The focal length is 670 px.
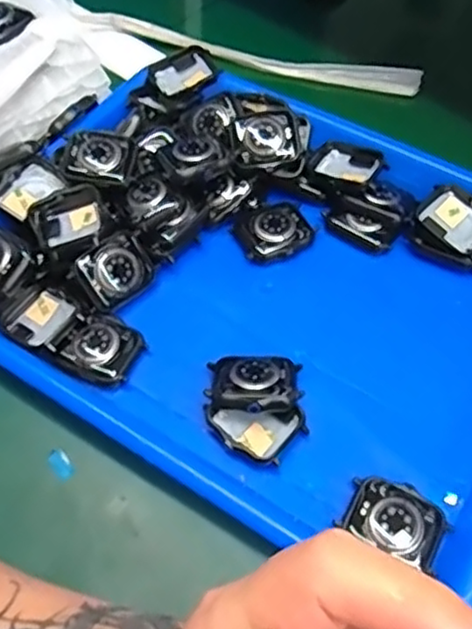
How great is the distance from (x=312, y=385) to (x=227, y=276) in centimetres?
8.4

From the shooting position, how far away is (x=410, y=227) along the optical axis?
0.396 metres

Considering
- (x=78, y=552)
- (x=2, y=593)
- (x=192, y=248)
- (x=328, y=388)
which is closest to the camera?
(x=2, y=593)

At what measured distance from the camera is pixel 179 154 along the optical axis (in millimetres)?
398

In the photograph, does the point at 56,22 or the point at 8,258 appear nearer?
the point at 8,258

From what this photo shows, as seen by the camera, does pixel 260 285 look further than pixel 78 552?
Yes

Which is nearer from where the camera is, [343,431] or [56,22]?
[343,431]

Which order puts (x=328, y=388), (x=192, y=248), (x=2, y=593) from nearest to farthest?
(x=2, y=593) < (x=328, y=388) < (x=192, y=248)

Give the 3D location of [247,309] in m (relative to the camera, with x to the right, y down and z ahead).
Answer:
(0.007, -0.003, 0.383)

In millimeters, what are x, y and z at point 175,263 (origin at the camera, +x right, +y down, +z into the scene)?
(-36, -31, 398)

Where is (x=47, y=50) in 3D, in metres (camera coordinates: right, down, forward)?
(-0.120, -0.169, 0.428)

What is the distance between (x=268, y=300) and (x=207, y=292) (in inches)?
1.43

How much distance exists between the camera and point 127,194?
39.9 cm

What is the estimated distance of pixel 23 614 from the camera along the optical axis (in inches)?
9.86

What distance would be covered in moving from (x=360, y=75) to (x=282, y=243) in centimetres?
18.3

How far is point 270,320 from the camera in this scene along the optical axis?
0.380 metres

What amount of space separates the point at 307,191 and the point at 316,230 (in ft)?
0.115

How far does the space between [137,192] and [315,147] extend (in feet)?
0.381

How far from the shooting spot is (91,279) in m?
0.368

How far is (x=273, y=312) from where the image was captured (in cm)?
38.2

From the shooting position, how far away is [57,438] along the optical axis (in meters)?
0.352

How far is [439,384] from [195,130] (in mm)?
216

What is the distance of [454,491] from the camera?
32.1 centimetres
